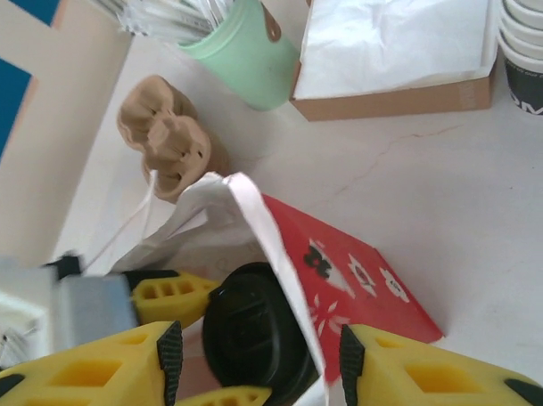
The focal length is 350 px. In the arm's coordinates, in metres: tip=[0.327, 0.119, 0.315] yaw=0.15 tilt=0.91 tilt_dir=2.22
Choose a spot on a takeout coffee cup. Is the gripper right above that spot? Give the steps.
Takeout coffee cup: pixel (523, 70)
Going straight down, the gripper lands at: (407, 328)
Offset right in the image ≈ 0.108 m
Offset up in the image ≈ 0.191 m
Image right, in the arm's axes = (cos(yaw), sin(yaw)) = (cos(0.15), sin(0.15)) = (0.989, 0.149)
Image up, in the arm's axes = (-sin(yaw), cos(yaw)) = (-0.149, 0.989)
Move = offset right × image right + offset up × image up = 0.108 × (0.989, 0.149) + 0.191 × (-0.149, 0.989) = (0.078, 0.205) m
Goal = tip + move = (0.327, 0.119) + (0.078, 0.205) = (0.405, 0.324) m
Length of the move = √(0.078² + 0.205²) = 0.219 m
Lined up (within 0.02 m)? 0.219 ≥ 0.02, so no
